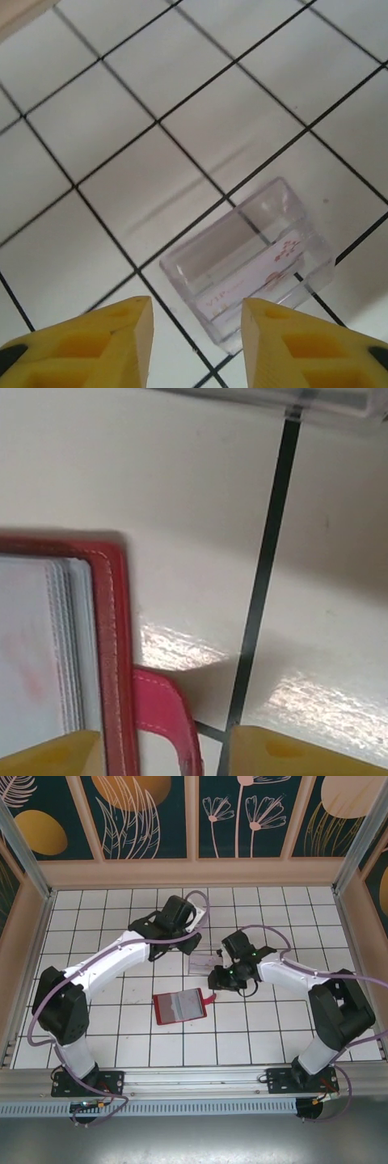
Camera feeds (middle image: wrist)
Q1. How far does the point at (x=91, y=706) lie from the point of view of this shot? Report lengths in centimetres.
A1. 16.2 cm

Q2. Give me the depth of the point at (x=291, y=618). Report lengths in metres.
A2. 0.134 m

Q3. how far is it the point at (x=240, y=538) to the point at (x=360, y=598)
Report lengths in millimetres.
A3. 34 mm

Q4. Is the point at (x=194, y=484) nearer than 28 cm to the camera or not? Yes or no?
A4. yes

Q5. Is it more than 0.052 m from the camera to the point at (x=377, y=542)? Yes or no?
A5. yes

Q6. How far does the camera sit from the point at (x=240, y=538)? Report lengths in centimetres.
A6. 13.4 cm

